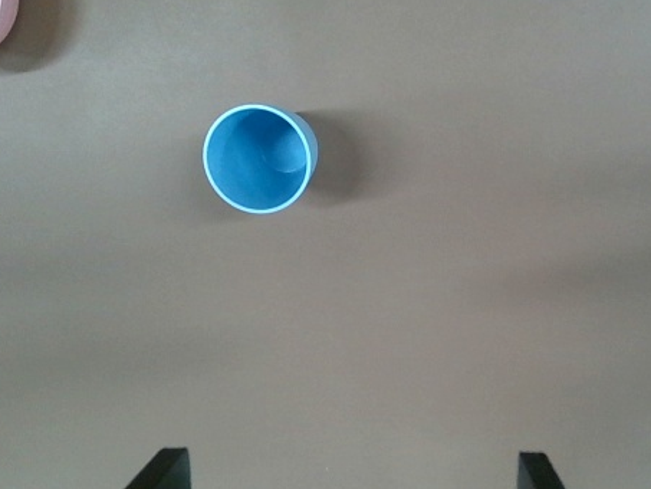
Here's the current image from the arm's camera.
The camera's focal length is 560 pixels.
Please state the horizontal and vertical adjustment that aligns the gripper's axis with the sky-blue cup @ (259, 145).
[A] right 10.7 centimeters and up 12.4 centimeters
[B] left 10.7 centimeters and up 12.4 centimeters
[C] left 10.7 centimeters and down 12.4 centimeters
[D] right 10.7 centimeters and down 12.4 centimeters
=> [B] left 10.7 centimeters and up 12.4 centimeters
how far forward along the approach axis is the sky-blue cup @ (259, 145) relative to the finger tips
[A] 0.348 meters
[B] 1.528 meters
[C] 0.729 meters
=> [A] 0.348 meters
